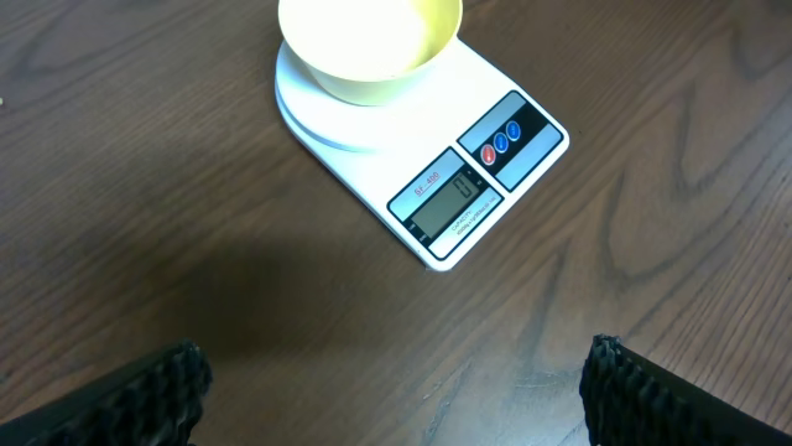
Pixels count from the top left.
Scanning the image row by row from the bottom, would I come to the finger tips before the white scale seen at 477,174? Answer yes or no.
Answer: Yes
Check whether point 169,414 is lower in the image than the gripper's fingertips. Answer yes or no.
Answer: Yes
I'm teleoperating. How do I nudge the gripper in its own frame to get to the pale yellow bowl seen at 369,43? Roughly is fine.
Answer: 2 cm to the left / 6 cm up / 25 cm forward
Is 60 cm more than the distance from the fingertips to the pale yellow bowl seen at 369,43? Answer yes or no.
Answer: Yes
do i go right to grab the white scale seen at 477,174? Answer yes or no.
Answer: Yes
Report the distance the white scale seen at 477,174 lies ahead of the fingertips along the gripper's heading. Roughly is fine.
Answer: 21 cm
